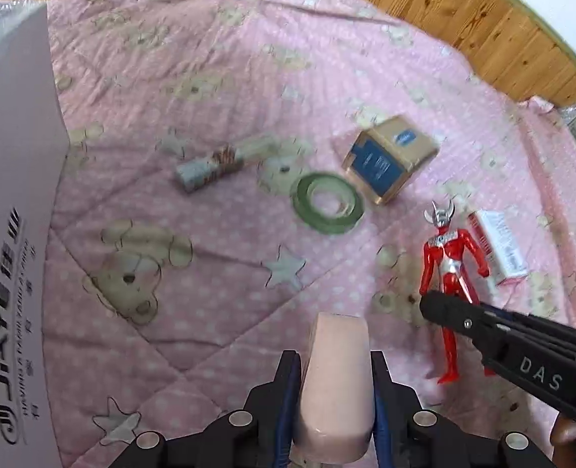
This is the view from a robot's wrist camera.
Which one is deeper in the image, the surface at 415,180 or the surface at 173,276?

surface at 415,180

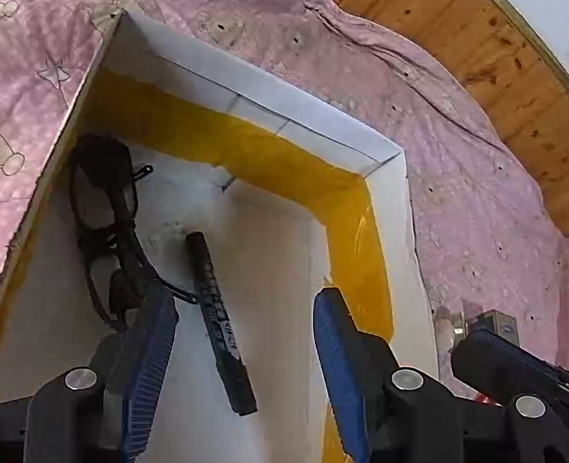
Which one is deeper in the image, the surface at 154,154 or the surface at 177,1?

surface at 177,1

